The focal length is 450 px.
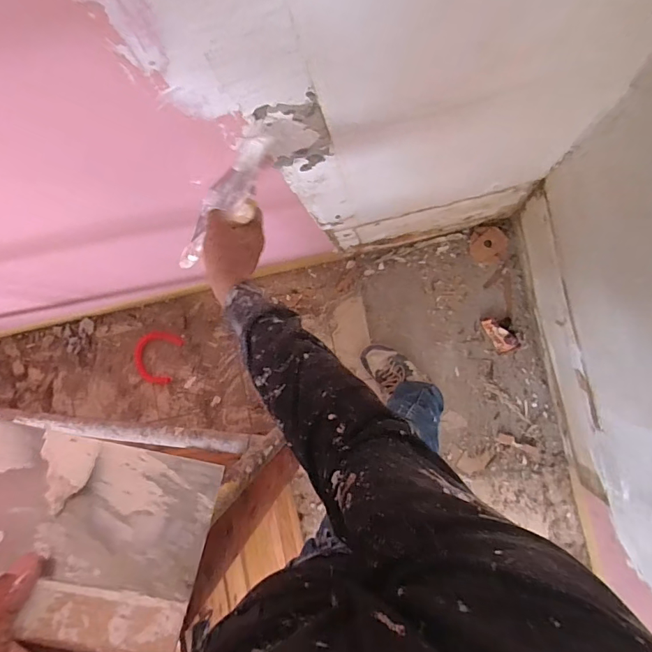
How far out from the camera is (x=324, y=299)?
4.708 feet

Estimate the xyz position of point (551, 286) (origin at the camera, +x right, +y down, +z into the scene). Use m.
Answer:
(0.567, -0.099, 1.127)

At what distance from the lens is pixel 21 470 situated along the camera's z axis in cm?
30.5

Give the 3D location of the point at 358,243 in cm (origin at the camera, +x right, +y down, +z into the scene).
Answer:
(9.1, -23.2, 125.8)

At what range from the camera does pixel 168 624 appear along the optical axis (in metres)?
0.275

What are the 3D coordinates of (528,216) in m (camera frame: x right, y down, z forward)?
(0.531, -0.287, 1.179)

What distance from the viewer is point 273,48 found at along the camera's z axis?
1.385 ft

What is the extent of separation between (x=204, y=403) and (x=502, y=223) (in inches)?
42.56

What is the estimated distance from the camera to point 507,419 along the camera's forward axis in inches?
51.38

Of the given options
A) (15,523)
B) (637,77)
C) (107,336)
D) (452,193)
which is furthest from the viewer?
(107,336)

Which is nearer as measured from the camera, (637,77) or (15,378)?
(637,77)

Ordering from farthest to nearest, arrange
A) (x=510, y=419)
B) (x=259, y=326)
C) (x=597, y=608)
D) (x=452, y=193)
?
(x=510, y=419) > (x=452, y=193) > (x=259, y=326) > (x=597, y=608)

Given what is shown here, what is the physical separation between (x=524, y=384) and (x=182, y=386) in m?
1.065

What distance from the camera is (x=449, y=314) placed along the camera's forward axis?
1.345 metres

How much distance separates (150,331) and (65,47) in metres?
1.053

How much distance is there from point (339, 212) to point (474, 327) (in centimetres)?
60.9

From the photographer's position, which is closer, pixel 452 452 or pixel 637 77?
pixel 637 77

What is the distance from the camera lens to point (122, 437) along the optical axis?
1.006 meters

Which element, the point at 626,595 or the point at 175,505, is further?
the point at 626,595

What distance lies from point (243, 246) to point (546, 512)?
1199mm

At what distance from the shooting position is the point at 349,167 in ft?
2.460

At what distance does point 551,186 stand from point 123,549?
108.5 centimetres

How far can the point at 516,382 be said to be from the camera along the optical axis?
4.255 feet
